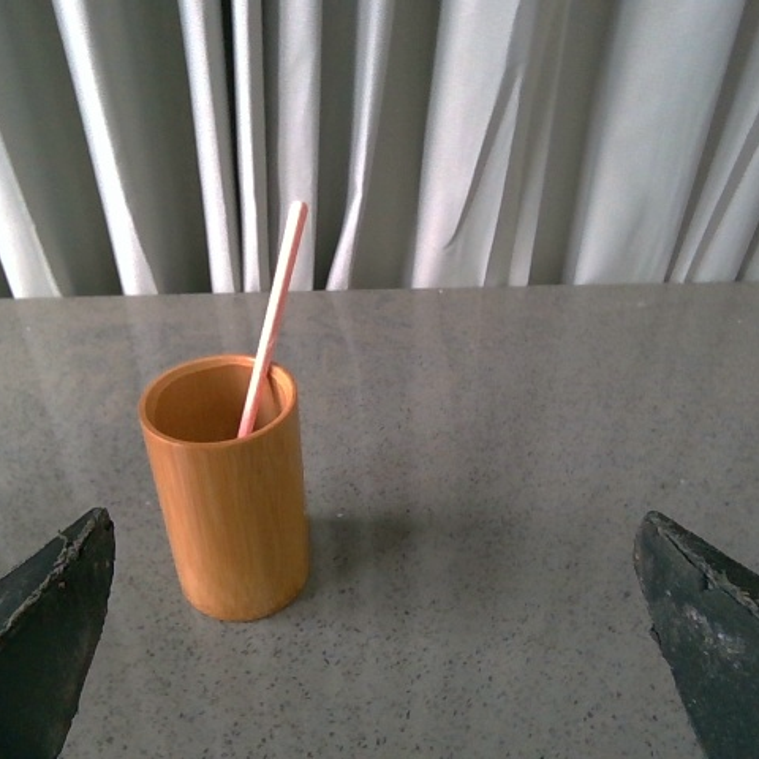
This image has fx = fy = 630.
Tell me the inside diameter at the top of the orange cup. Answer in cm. 7.8
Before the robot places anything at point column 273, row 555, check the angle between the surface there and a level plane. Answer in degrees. 90
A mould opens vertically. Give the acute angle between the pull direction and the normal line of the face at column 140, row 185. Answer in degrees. 90
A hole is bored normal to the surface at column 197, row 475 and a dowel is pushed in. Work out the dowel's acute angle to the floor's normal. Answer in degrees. 90
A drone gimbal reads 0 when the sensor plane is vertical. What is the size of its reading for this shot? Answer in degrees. 33
